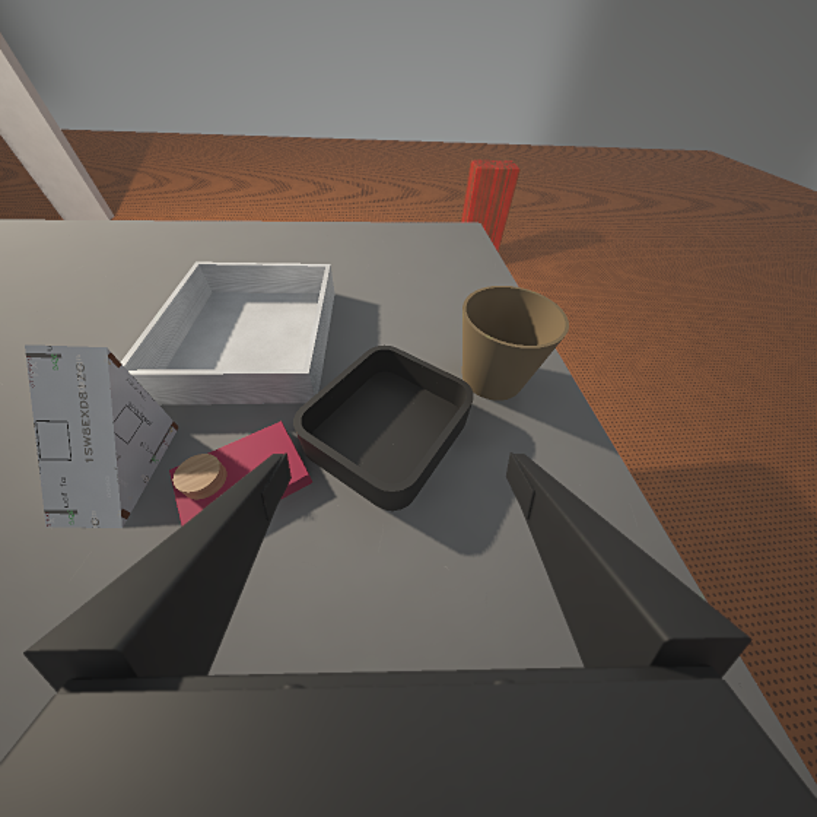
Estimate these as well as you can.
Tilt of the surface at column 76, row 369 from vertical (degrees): 44
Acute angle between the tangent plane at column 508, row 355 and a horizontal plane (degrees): 80
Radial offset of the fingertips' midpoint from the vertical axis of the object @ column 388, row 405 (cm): 10.0
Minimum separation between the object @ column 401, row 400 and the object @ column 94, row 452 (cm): 11.1
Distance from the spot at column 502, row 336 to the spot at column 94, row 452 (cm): 35.1
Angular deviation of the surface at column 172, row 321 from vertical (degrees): 0
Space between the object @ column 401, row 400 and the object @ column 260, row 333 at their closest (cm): 1.8
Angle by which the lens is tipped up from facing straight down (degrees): 39
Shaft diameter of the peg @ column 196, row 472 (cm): 3.0
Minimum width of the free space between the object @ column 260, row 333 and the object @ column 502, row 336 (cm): 13.7
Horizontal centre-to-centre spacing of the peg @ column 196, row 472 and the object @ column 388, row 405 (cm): 14.5
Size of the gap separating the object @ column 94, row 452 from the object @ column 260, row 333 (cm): 2.3
